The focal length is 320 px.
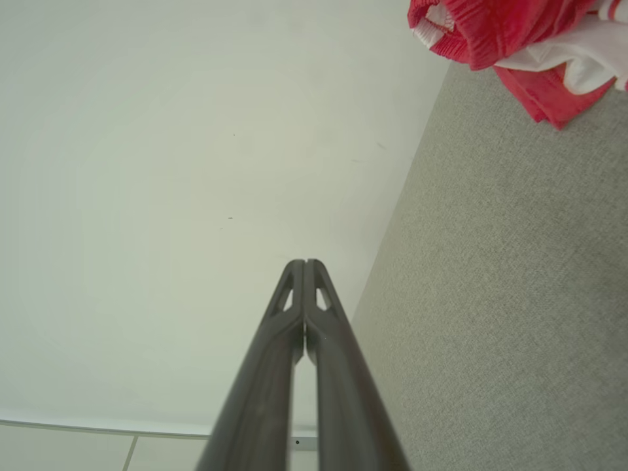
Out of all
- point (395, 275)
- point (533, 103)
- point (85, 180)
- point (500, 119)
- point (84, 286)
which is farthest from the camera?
point (84, 286)

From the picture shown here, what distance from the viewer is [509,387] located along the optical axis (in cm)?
17.4

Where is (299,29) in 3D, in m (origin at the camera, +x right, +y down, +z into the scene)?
(-0.019, -0.279, 0.427)

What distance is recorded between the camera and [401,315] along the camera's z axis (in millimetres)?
328

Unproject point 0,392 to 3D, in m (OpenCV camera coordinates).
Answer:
(-0.981, 0.490, 0.951)

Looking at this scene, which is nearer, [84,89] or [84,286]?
[84,89]

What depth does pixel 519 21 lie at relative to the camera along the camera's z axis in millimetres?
133

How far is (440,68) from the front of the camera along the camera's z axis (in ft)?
1.47

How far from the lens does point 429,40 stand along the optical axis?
202 millimetres

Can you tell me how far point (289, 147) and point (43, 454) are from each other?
1.16 metres

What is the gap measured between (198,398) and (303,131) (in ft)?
2.80

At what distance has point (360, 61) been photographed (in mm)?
448

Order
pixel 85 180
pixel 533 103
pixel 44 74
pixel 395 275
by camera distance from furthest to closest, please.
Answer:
pixel 85 180, pixel 44 74, pixel 395 275, pixel 533 103

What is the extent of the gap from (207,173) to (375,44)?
32.9cm

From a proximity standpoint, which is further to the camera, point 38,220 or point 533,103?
point 38,220

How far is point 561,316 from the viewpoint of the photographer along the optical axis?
0.15 m

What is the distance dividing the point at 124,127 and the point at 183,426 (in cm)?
96.1

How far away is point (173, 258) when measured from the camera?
65.3 centimetres

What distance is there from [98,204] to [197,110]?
0.27 m

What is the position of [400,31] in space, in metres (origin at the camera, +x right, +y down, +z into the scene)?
(0.117, -0.276, 0.425)

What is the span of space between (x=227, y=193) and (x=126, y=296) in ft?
1.20

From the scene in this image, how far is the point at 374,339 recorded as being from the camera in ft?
1.30

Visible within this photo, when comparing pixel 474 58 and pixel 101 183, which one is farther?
pixel 101 183
